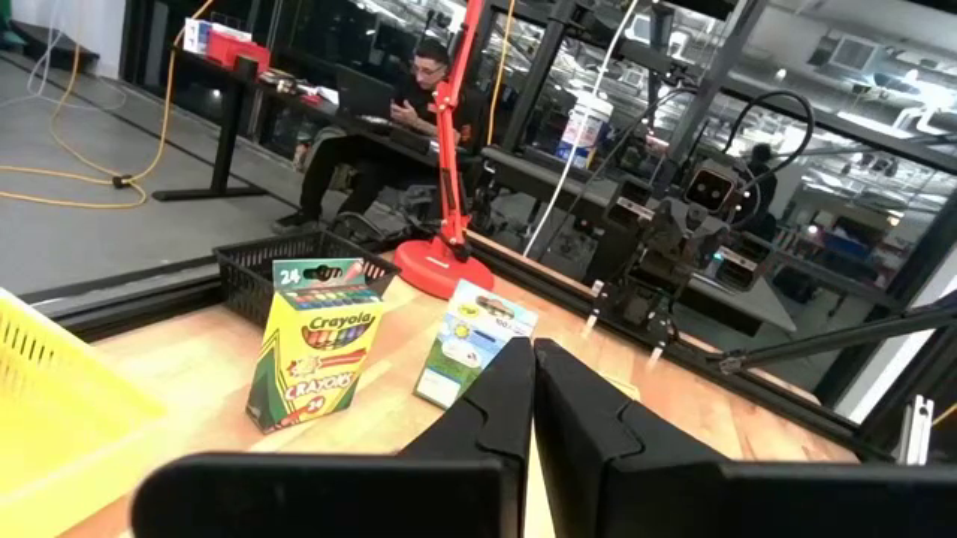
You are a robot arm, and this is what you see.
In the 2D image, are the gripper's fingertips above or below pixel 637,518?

The gripper's fingertips appear above pixel 637,518 in the 2D image.

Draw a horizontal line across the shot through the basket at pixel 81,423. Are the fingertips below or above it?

In the shot, the fingertips are above the basket at pixel 81,423.

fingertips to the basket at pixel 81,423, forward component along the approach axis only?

To be level with the basket at pixel 81,423, the gripper must still advance 4.7 in.

